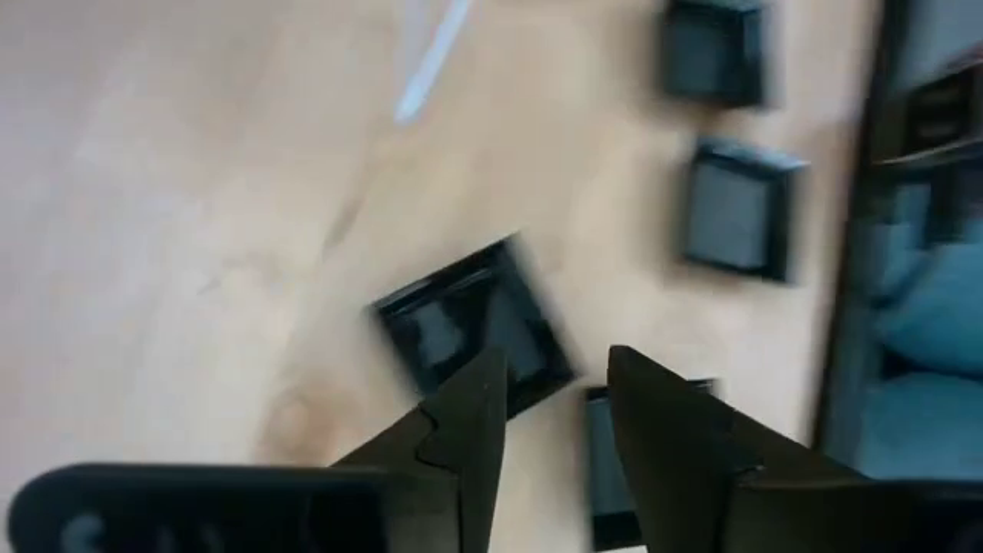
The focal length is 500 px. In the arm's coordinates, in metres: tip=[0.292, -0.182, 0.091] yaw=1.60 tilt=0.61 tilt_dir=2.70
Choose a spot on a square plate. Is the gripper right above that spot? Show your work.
Square plate: pixel (472, 326)
Going straight down, the gripper lands at: (449, 371)
Offset right in the picture ≈ 0.008 m
Offset up in the picture ≈ 0.018 m
Picture right, in the arm's axes = (cos(yaw), sin(yaw)) = (cos(1.60), sin(1.60)) = (-0.029, 1.000)
Picture up, in the arm's axes = (-sin(yaw), cos(yaw)) = (-1.000, -0.029)
Move = offset right × picture right + offset up × picture up = 0.008 × (-0.029, 1.000) + 0.018 × (-1.000, -0.029) = (-0.018, 0.007) m
Target = tip + move = (0.292, -0.182) + (-0.018, 0.007) = (0.274, -0.175) m
Distance to move = √((-0.018)² + 0.007²) = 0.019 m
Lined up (within 0.02 m)? 0.019 < 0.02, so yes
